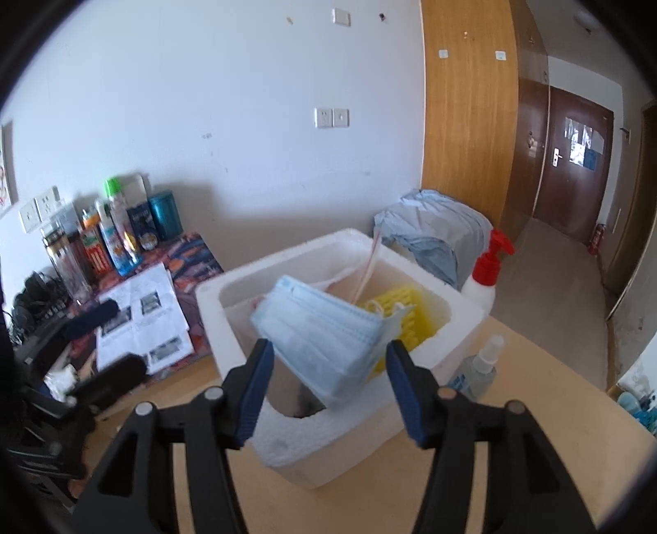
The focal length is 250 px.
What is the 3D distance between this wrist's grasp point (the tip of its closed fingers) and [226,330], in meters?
0.08

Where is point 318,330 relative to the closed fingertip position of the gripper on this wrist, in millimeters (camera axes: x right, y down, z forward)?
(-7, -9, 7)

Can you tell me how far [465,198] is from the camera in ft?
4.37

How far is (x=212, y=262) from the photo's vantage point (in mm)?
547

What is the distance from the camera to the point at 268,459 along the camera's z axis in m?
0.10

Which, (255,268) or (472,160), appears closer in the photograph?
(255,268)

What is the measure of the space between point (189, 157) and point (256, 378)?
32.89 inches

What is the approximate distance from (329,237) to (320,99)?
0.90 metres

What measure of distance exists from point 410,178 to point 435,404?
1.60 meters

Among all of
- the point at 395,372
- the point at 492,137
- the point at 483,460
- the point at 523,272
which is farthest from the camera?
the point at 523,272

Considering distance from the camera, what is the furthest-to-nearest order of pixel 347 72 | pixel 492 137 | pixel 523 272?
pixel 523 272 > pixel 492 137 > pixel 347 72

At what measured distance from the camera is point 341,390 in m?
0.12

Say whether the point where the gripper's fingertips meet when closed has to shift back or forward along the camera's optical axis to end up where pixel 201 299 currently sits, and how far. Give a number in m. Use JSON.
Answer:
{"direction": "forward", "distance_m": 0.065}

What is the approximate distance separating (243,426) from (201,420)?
0.047 ft

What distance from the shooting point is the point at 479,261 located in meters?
0.22

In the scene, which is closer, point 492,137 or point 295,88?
point 295,88

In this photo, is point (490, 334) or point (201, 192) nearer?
point (490, 334)

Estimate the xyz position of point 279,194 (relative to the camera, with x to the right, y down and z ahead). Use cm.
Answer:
(-19.7, -33.9, 95.5)

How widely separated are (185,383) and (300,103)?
97.8 cm

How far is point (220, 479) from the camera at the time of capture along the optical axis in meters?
0.04

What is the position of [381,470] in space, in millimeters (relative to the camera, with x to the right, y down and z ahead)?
(56, 201, 206)

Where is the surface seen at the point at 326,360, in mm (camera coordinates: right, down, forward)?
(-1, 42, 128)

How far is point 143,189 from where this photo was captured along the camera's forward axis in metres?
0.59

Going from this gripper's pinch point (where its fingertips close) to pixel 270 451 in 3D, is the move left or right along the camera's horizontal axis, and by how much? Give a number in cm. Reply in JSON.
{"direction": "left", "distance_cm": 2.9}

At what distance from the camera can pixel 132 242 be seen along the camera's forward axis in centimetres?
53.2

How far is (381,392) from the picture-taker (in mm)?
126

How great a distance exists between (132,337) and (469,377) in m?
0.53
